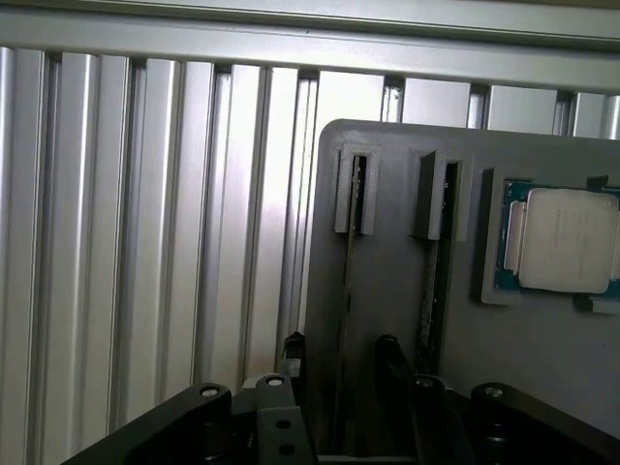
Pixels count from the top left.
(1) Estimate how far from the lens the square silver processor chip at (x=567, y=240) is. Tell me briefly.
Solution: Somewhere near 15.4 centimeters.
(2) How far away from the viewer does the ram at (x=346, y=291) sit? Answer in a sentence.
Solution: I'd estimate 16.4 centimeters.
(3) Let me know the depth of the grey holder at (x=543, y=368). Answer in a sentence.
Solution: The grey holder at (x=543, y=368) sits about 17.0 centimeters away.
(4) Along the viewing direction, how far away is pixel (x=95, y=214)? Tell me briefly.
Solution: Close to 18.3 centimeters.
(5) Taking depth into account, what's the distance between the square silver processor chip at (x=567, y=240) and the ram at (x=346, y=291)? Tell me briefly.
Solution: About 9.3 centimeters.
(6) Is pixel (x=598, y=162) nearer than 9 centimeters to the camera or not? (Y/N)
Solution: N
